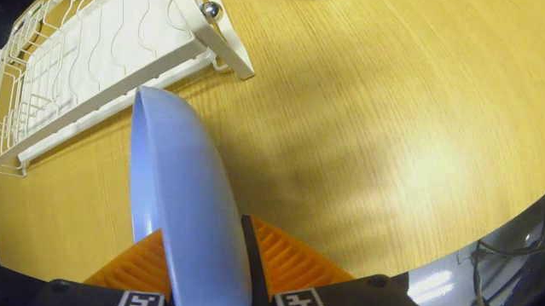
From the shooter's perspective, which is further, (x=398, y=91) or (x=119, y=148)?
(x=119, y=148)

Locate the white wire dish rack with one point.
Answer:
(94,38)

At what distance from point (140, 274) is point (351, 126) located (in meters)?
0.177

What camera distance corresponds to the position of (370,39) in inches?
8.23

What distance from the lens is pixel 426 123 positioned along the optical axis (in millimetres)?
190

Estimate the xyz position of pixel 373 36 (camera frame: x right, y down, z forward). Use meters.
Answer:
(0.091, -0.108, 0.209)

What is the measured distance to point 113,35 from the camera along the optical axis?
0.910 ft

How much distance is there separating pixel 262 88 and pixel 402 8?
6.18 inches

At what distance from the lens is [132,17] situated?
273 millimetres

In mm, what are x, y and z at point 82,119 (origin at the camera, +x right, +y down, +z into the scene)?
(-216, -37, 265)

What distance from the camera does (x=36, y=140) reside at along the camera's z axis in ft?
0.736

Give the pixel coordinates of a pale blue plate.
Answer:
(183, 200)

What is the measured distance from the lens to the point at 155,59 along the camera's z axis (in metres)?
0.170

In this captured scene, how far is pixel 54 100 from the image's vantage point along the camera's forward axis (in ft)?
0.948

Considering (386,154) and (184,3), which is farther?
(386,154)

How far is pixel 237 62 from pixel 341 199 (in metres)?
0.142

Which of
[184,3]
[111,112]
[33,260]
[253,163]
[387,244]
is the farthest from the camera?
[33,260]

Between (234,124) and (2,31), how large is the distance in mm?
939

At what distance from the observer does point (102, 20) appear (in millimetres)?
288

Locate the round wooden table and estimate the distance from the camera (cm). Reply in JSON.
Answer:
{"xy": [435, 72], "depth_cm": 19.1}
